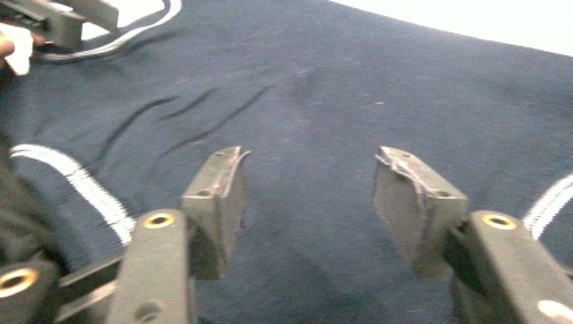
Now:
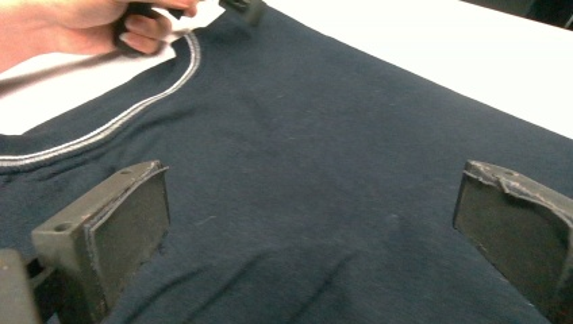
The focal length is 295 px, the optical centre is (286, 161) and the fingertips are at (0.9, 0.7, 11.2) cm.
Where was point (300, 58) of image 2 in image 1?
[255, 3]
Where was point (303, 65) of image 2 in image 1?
[257, 6]
